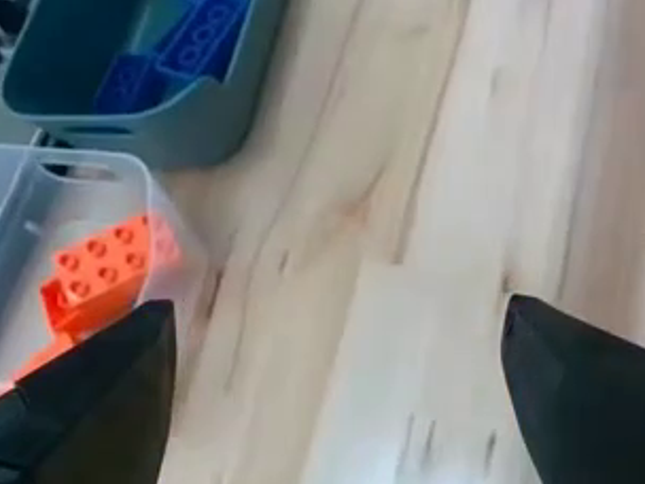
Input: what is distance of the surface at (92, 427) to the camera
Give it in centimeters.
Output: 7.0 centimeters
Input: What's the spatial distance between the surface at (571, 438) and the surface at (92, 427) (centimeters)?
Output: 5.8 centimeters
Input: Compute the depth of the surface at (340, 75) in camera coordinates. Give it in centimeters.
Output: 42.6 centimeters
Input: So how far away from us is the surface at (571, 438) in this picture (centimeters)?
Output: 8.9 centimeters
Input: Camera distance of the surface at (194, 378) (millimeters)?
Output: 373 millimeters
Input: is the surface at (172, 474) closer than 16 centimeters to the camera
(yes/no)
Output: No
